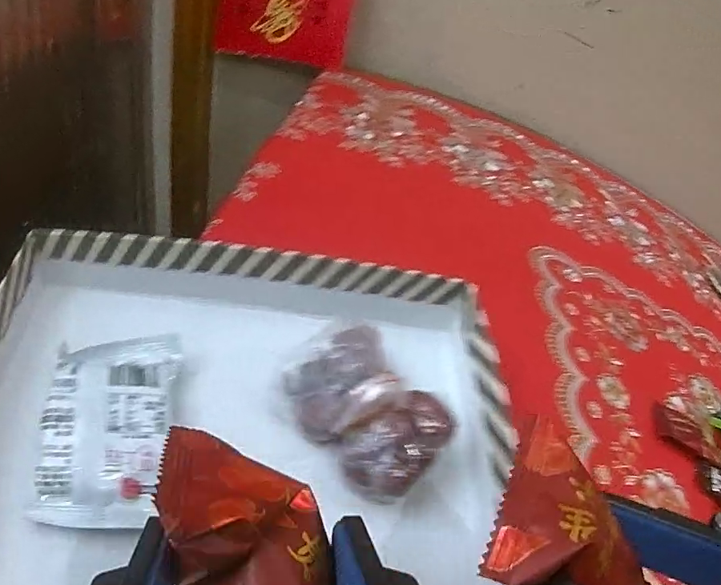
how far is it pixel (x=503, y=402) to pixel (x=60, y=524)
Report lengths in inches. Roughly is fine. Leave out the unit. -> 7
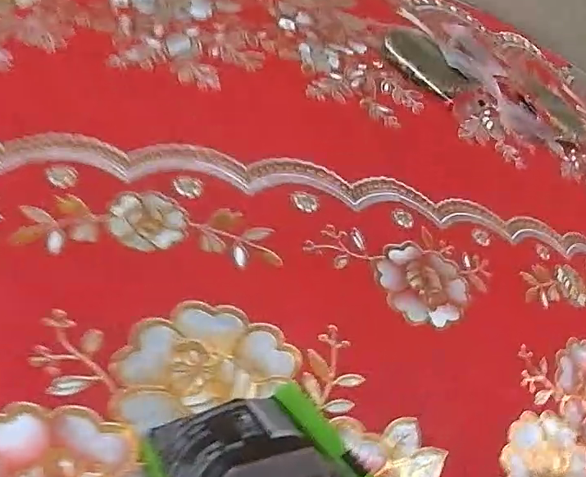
how far is it pixel (x=389, y=199) to pixel (x=365, y=52)
Report lengths in inches. Roughly is fine. Leave out the unit. -> 5
